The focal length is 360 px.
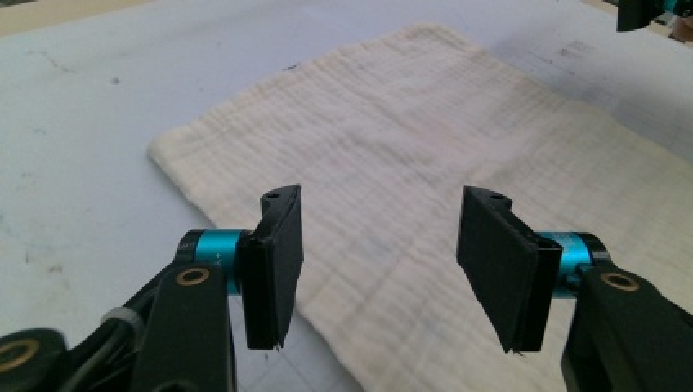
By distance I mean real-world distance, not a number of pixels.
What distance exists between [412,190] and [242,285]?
15.8 centimetres

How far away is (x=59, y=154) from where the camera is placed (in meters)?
0.201

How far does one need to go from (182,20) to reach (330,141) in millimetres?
187

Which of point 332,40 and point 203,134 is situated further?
point 332,40

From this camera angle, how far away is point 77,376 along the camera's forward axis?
0.177 ft

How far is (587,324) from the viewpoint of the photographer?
63 millimetres

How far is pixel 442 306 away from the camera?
0.175 metres

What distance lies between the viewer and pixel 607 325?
5.6 cm

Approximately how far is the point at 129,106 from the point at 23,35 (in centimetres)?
12.0

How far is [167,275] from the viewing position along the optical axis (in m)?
0.068

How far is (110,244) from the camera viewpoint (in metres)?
0.172

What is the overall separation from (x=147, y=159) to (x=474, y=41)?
1.012 ft

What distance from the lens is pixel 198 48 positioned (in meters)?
0.281

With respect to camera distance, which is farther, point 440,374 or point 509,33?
point 509,33

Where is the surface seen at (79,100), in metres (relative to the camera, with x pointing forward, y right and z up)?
(0.229, -0.174, 0.062)

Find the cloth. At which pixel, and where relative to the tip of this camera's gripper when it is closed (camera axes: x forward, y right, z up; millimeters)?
(409, 164), offset (119, 31, 28)

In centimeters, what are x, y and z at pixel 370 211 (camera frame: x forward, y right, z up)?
(20.5, 1.3, -0.9)

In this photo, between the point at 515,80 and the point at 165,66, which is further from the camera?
the point at 515,80
